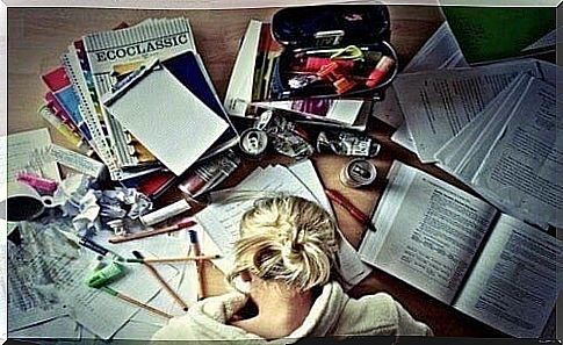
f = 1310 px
Find the depth of the blank white notepad. (in metres) -> 2.40
How far does the open textbook seen at 464,252 lie from the point of view of this shot (metres)? -> 2.42
Estimate the real-world distance between the open textbook seen at 464,252 and the blank white notepad seen at 167,119. (in metres) -> 0.60
How far does the camera sit from the spot at pixel 74,110 (metres)? -> 2.40
Tell me the distance from the viewpoint to the black pencil case seen at 329,41. (in metres) -> 2.43
Determine whether the spot at pixel 211,248 is located at a distance greater than 2 meters from the camera. Reply YES or NO. -> YES
how far between the black pencil case seen at 329,41 and the spot at pixel 74,110
(in metres) -> 0.48
What's the depth to the spot at pixel 27,5 (metres)? -> 2.42
